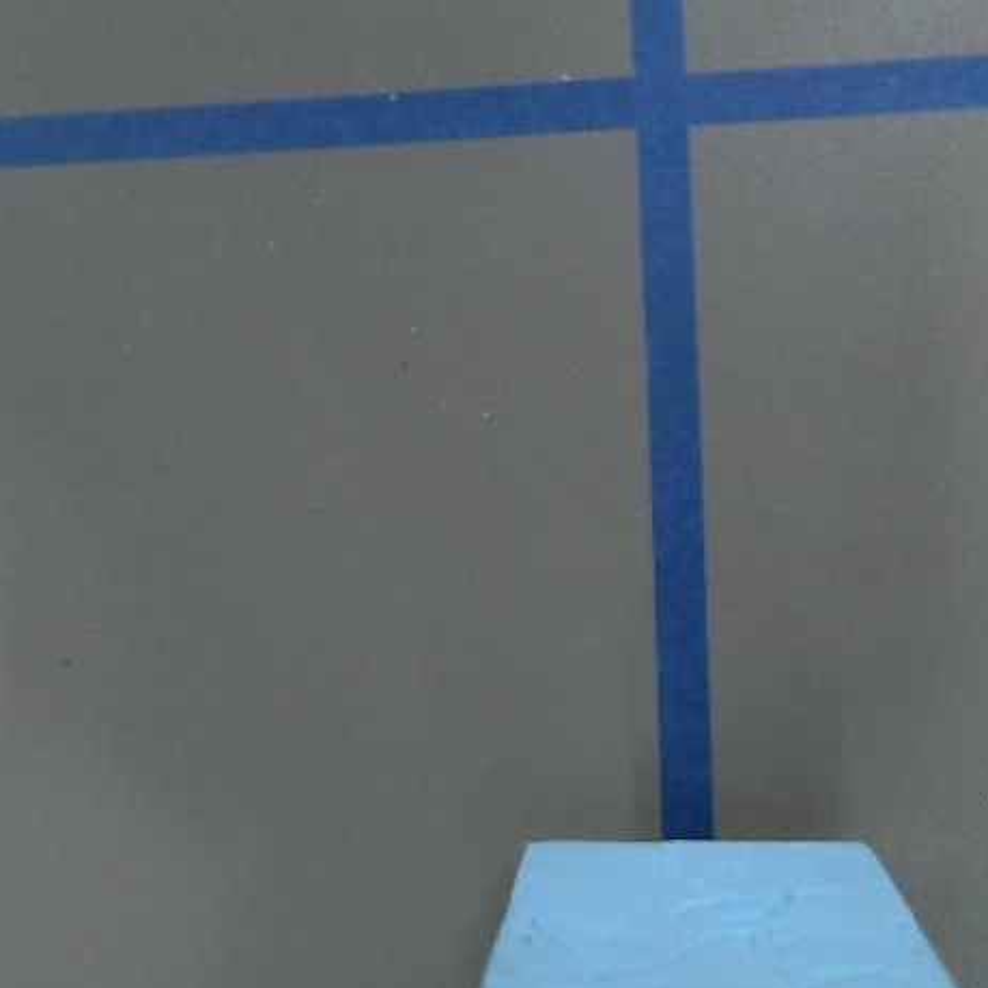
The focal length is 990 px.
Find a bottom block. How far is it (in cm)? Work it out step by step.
Location: (633, 937)
Endpoints: (500, 937), (922, 937)
Size in pixels = 922 - 500 = 422 px
Actual size ~ 5.8 cm
Depth = focal length * actual size / size in pixels = 990 * 5.8 / 422 = 13.6 cm
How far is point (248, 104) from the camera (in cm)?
19.4
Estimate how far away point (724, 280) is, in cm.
18.9
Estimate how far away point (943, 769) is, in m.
0.187
